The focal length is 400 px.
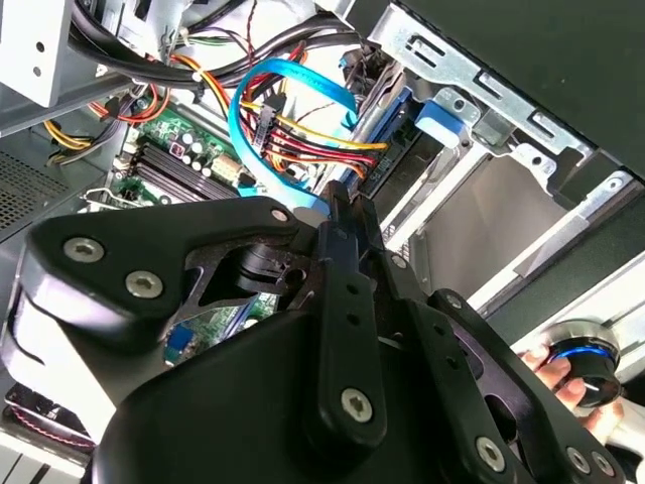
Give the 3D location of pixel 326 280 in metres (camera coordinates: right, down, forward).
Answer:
(0.001, 0.009, 0.092)

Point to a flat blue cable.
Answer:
(293,76)

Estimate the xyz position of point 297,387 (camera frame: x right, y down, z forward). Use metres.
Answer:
(-0.004, 0.027, 0.072)

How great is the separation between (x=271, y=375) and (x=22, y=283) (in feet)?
0.155

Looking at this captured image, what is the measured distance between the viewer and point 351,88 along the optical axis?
0.267 meters

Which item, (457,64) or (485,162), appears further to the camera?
(485,162)

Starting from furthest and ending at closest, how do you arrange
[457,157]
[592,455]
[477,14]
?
[457,157] > [477,14] > [592,455]

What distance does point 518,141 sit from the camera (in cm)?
14.6

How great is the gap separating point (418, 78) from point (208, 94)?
0.700ft

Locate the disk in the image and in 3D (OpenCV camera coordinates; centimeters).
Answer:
(443, 113), at (4.5, -4.6, 14.5)

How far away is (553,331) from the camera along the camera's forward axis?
0.382m

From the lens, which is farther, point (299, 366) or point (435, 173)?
point (435, 173)

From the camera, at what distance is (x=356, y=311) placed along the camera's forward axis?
8.7cm

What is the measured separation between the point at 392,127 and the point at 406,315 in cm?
8.7

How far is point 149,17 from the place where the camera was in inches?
9.41

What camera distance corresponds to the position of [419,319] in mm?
95

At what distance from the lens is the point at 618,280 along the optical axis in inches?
13.67

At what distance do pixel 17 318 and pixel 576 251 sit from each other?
6.68 inches

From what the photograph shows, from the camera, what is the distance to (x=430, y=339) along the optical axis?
0.293 feet
